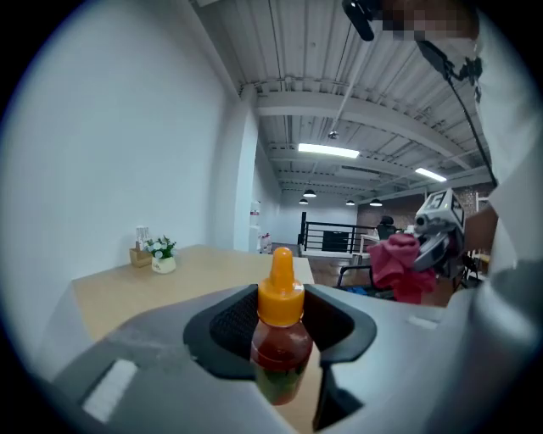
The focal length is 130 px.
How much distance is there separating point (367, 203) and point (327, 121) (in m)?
3.80

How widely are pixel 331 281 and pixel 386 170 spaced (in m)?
3.36

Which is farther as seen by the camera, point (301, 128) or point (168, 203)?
point (301, 128)

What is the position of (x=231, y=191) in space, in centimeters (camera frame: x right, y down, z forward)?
(-45.8, -30.3, 134.7)

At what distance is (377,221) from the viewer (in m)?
4.32

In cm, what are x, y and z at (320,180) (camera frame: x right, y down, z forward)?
(165.4, -135.9, 424.8)

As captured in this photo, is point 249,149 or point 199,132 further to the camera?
point 249,149

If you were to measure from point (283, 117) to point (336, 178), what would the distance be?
9.795 feet

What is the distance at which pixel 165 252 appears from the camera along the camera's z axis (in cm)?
49.2

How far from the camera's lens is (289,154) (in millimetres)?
3213

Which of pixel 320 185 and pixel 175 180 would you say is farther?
pixel 320 185

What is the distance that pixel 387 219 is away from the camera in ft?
6.54

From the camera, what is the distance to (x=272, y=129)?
243.8 cm

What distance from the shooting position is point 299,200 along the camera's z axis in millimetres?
4584

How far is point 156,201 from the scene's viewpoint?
656 millimetres

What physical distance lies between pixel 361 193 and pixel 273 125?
13.132 feet

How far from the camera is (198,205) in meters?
1.09
